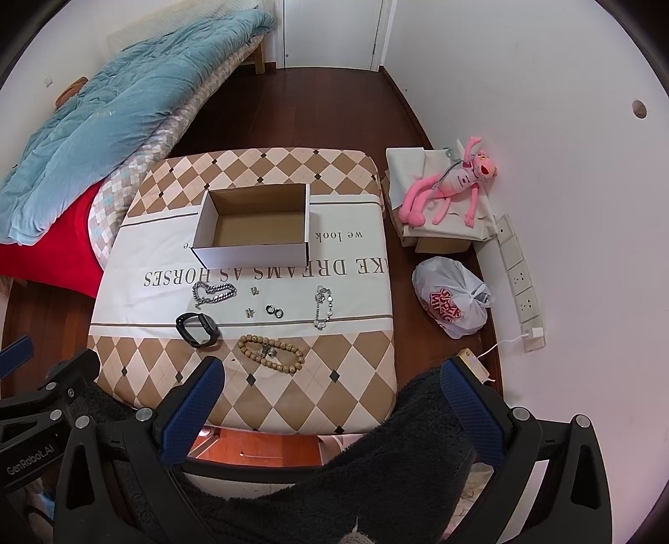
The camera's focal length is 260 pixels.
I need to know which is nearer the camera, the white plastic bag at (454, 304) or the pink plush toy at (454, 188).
the white plastic bag
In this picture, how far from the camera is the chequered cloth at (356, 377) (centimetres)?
35.4 cm
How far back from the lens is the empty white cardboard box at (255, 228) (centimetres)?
43.9 cm
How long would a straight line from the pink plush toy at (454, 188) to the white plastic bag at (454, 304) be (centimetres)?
42.0 cm
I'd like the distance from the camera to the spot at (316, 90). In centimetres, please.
150.2 cm
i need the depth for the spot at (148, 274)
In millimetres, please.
392 mm
